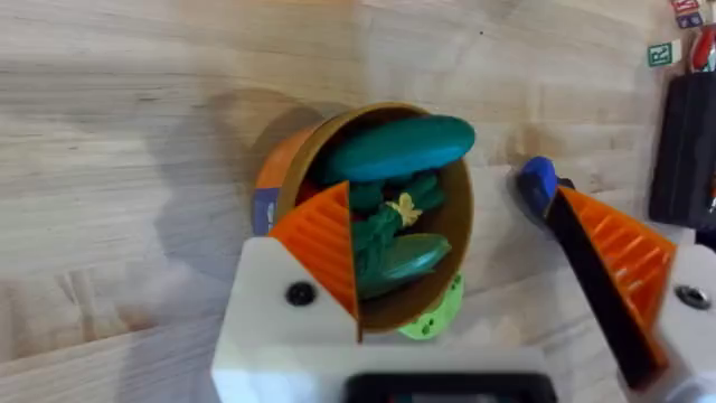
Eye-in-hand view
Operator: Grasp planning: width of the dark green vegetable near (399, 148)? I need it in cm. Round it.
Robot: 4
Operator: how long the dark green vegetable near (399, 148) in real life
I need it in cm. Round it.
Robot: 9
